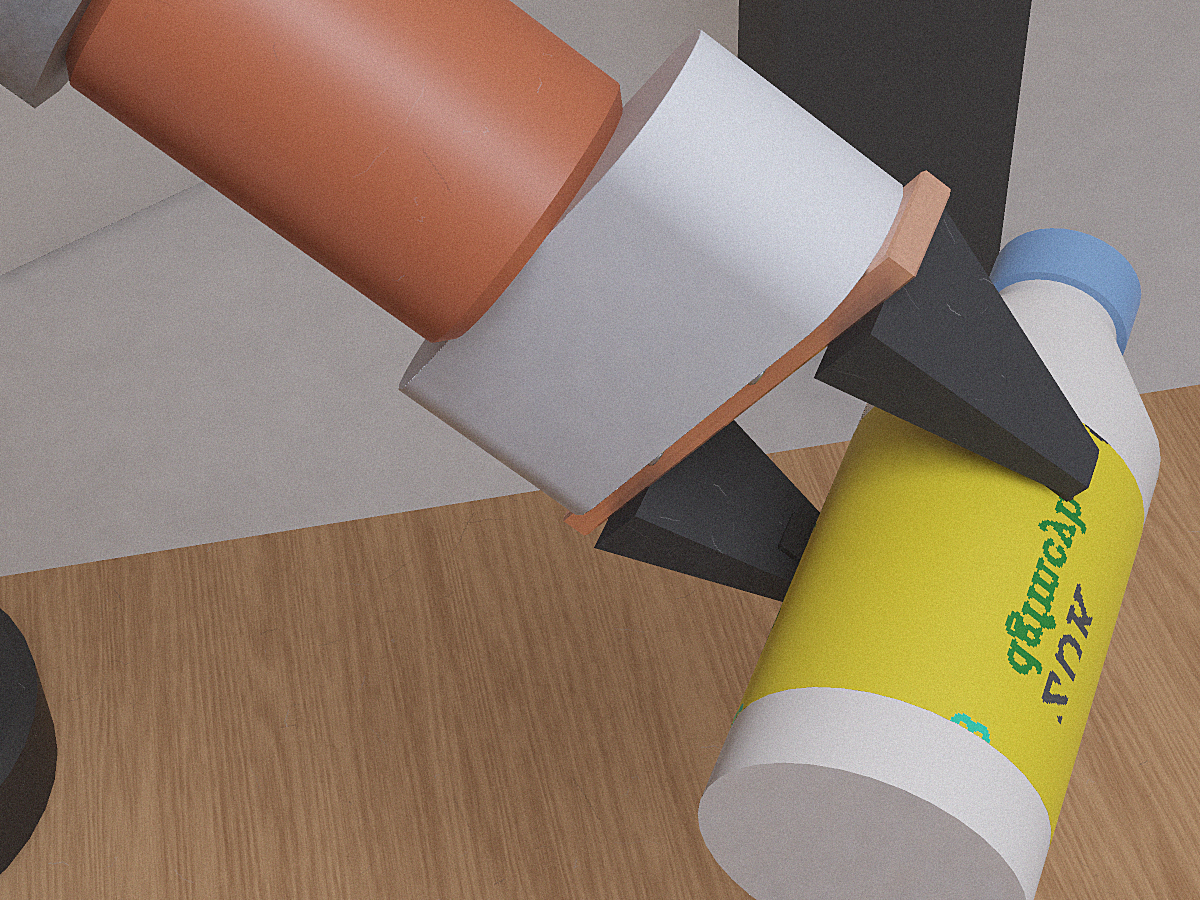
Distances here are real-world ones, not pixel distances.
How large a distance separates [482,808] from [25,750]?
123mm

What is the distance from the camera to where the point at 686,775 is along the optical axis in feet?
1.914

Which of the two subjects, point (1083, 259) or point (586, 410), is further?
point (1083, 259)

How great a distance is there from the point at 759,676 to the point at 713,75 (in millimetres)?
99

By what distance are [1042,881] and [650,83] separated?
0.291 meters

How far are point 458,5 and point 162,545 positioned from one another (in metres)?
1.371

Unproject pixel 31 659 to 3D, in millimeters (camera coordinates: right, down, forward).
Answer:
(-157, 58, 579)

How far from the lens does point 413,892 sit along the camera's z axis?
55.7 centimetres

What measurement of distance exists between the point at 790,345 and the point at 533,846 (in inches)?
10.43

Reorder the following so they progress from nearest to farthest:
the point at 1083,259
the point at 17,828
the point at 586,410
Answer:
1. the point at 586,410
2. the point at 1083,259
3. the point at 17,828

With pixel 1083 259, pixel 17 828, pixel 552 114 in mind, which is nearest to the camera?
pixel 552 114

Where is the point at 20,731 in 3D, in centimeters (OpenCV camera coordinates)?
(-15.4, 7.5, 55.9)

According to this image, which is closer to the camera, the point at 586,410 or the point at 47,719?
the point at 586,410

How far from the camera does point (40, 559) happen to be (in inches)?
65.17

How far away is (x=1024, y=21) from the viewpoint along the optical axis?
164.1cm

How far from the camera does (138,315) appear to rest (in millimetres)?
1878

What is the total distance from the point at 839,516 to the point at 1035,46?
1892 millimetres

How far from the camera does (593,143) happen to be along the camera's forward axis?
0.342m

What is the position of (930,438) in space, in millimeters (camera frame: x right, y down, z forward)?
(58, -2, 367)

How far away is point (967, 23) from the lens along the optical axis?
1.631m

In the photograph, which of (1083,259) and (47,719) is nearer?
(1083,259)

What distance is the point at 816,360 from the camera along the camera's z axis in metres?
1.808

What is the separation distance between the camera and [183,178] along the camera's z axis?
2005 mm
